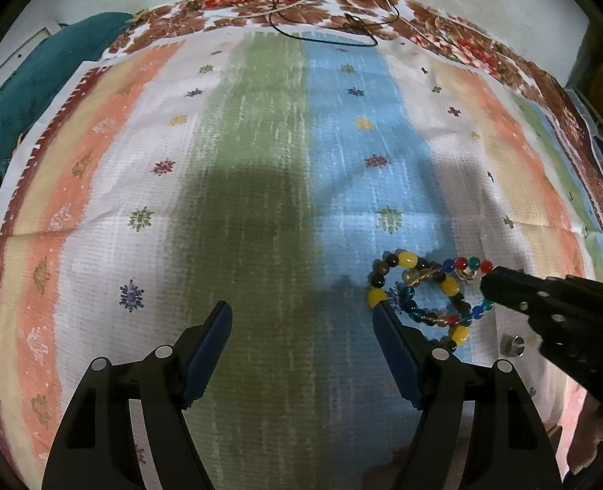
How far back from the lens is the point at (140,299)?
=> 136 mm
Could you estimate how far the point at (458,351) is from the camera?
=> 137 mm
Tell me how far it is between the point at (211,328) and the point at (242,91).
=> 247 mm
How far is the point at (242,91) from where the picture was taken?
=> 225 mm
